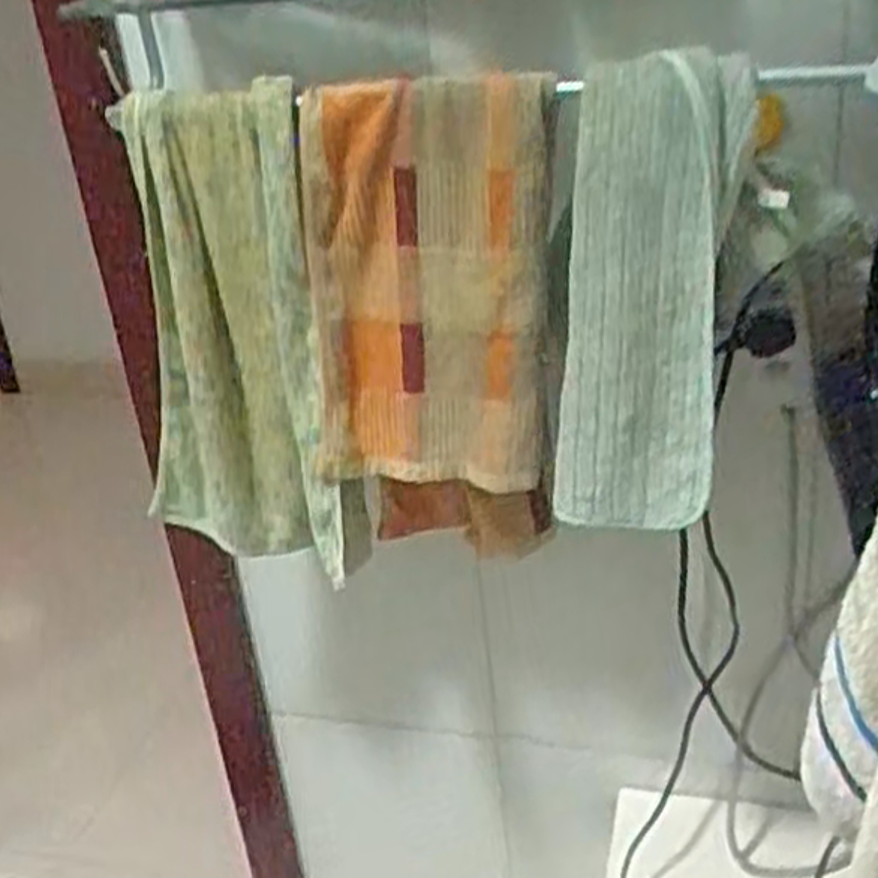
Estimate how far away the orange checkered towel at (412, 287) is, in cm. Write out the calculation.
Endpoints: (425, 77), (425, 532)
Actual size ≈ 32.6 cm
Size in pixels = 532 - 77 = 455 px
Focal length ≈ 1130 px
Depth = focal length × actual size / size in pixels = 1130 × 32.6 / 455 = 81.0 cm
